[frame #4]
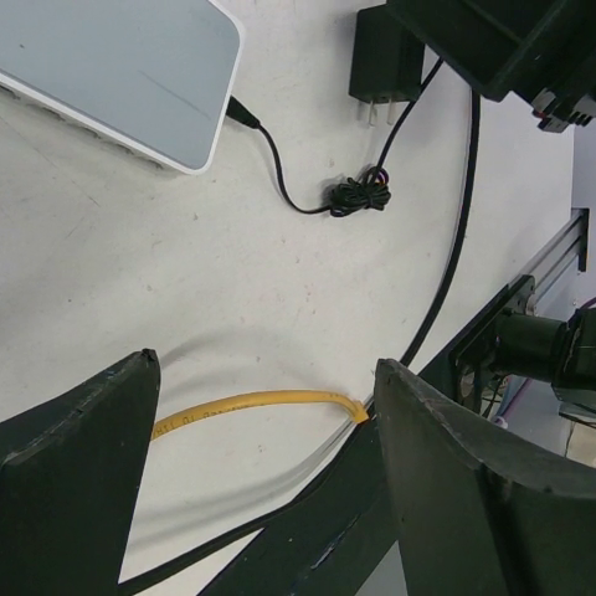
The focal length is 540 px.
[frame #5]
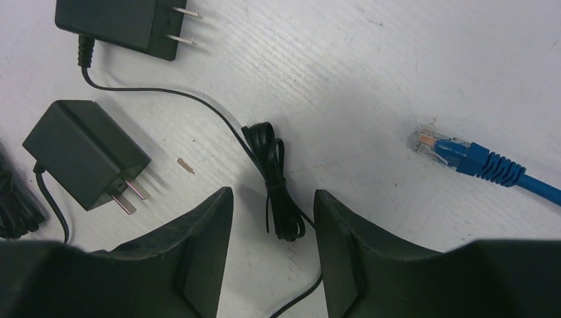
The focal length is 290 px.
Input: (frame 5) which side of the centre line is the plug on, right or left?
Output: Left
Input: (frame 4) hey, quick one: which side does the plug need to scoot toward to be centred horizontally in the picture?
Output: Left
